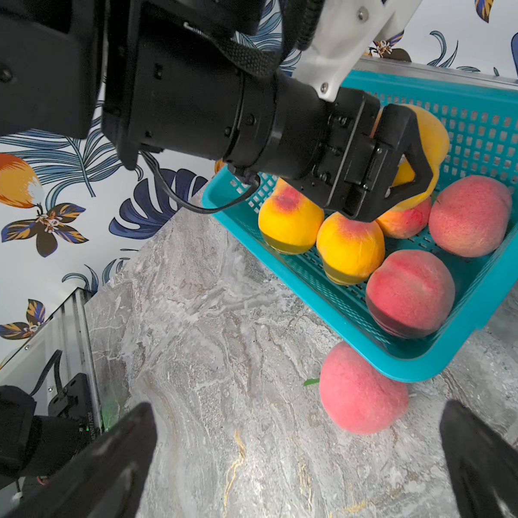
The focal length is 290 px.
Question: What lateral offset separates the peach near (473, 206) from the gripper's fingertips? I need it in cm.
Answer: It comes to 15.6 cm right.

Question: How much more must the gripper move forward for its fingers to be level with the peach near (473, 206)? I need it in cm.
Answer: Roughly 19.3 cm ahead of the tips.

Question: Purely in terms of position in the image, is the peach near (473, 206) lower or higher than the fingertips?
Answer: The peach near (473, 206) is higher in the image.

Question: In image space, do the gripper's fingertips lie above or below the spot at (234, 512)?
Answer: In the image, the gripper's fingertips are above the spot at (234, 512).

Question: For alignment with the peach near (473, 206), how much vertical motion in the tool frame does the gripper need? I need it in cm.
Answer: 0.6 cm up relative to the gripper axis.

